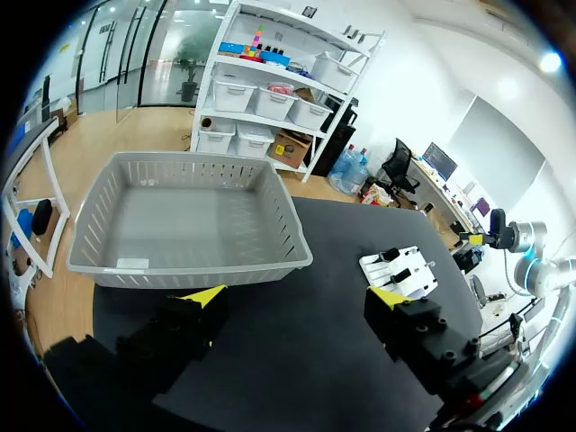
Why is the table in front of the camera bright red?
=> The table isn't red; its top is dark grey or black.
How far from the camera would you say the box @ (193, 262) is (cm)? Answer in a sentence.
=> The estimated depth of the box @ (193, 262) from the camera is 25.9 cm.
Find the depth of the surface at (312, 148). Use cm. Answer in a sentence.
=> The surface at (312, 148) sits 182.9 cm from the camera.
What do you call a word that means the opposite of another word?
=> an antonym
Depth to the surface at (185, 195), please. Use cm. Answer in a sentence.
=> Looking through the camera, the surface at (185, 195) is about 33.2 cm away.
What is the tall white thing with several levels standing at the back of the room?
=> a shelving unit
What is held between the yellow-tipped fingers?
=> nothing
